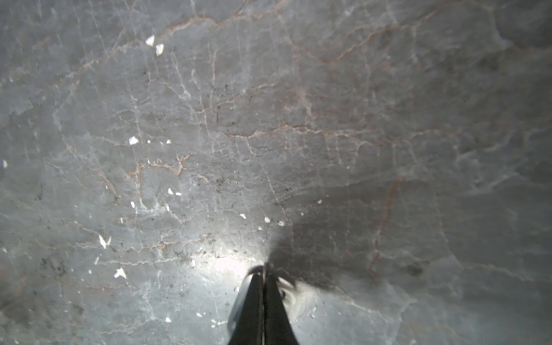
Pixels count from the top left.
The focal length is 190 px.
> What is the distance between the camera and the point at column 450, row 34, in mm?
Its depth is about 72 mm.
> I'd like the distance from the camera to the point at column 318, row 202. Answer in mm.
About 93 mm.
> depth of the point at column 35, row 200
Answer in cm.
Its depth is about 15.4 cm.
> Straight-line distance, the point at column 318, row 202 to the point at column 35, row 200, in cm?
I get 21.8 cm.
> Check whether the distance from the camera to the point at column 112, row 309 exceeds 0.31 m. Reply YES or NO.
NO
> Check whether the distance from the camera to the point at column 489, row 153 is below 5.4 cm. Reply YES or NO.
NO
